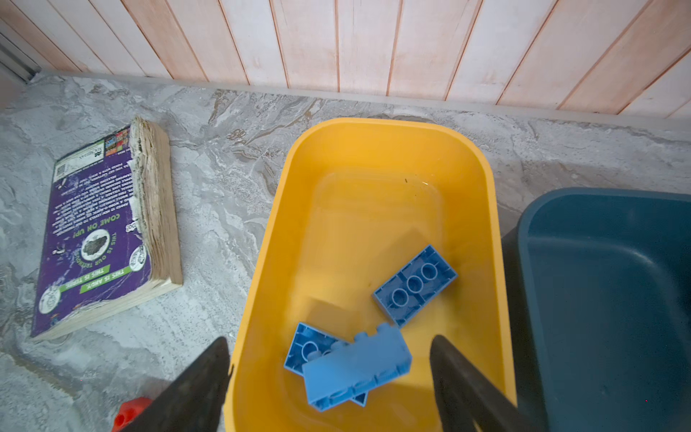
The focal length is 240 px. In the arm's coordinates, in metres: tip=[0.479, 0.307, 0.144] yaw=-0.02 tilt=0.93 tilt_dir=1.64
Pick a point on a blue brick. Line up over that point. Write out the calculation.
Blue brick: pixel (357, 368)
Spot straight below the gripper: (339, 344)
Gap right in the picture: about 0.011 m
Gap up in the picture: about -0.013 m
Picture right, in the arm's axes = (cos(yaw), sin(yaw)) = (cos(-0.02), sin(-0.02)) = (1.000, -0.020)
Picture up, in the arm's axes = (-sin(yaw), cos(yaw)) = (0.020, 1.000)
Move = gap right * picture right + gap up * picture up = 0.011 * (1.000, -0.020) + (-0.013) * (0.020, 1.000) = (0.011, -0.013) m
Target = tip + move = (0.479, 0.307) + (0.011, -0.013) = (0.490, 0.294) m
Length of the move = sqrt(0.011^2 + (-0.013)^2) = 0.017 m
Already lined up (within 0.02 m)? 0.017 < 0.02, so yes
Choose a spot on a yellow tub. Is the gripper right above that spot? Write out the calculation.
Yellow tub: pixel (373, 125)
Spot straight below the gripper: (339, 344)
Gap right in the picture: about 0.035 m
Gap up in the picture: about 0.163 m
Picture right, in the arm's axes = (cos(yaw), sin(yaw)) = (cos(-0.02), sin(-0.02)) = (1.000, -0.020)
Picture up, in the arm's axes = (-sin(yaw), cos(yaw)) = (0.020, 1.000)
Move = gap right * picture right + gap up * picture up = 0.035 * (1.000, -0.020) + 0.163 * (0.020, 1.000) = (0.038, 0.162) m
Target = tip + move = (0.479, 0.307) + (0.038, 0.162) = (0.517, 0.469) m
Length of the move = sqrt(0.038^2 + 0.162^2) = 0.166 m
Lined up (within 0.02 m)? 0.166 >= 0.02, so no
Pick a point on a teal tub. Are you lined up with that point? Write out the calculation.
Teal tub: pixel (598, 280)
Spot straight below the gripper: (339, 344)
Gap right in the picture: about 0.218 m
Gap up in the picture: about 0.043 m
Picture right, in the arm's axes = (cos(yaw), sin(yaw)) = (cos(-0.02), sin(-0.02)) = (1.000, -0.020)
Picture up, in the arm's axes = (-sin(yaw), cos(yaw)) = (0.020, 1.000)
Move = gap right * picture right + gap up * picture up = 0.218 * (1.000, -0.020) + 0.043 * (0.020, 1.000) = (0.219, 0.039) m
Target = tip + move = (0.479, 0.307) + (0.219, 0.039) = (0.698, 0.346) m
Length of the move = sqrt(0.219^2 + 0.039^2) = 0.222 m
Lined up (within 0.02 m)? 0.222 >= 0.02, so no
